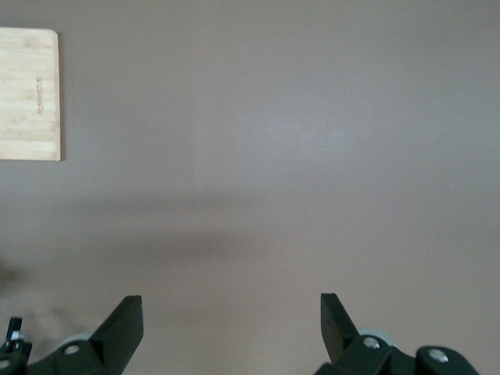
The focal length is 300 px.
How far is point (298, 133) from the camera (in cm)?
57.6
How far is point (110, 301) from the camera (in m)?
0.61
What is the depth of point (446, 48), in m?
0.56
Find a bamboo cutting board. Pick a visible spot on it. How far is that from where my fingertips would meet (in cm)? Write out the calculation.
Where the fingertips would meet: pixel (232, 298), depth ~ 16.4 cm
Bamboo cutting board: pixel (27, 94), depth ~ 55.8 cm
Forward = object depth - fingertip depth = 55.8 - 16.4 = 39.4 cm
Right of the fingertips ~ -40.7 cm
Down from the fingertips ~ -23.6 cm
Distance = sqrt(forward**2 + right**2 + down**2) = sqrt(39.4**2 + (-40.7)**2 + (-23.6)**2) = 61.4 cm
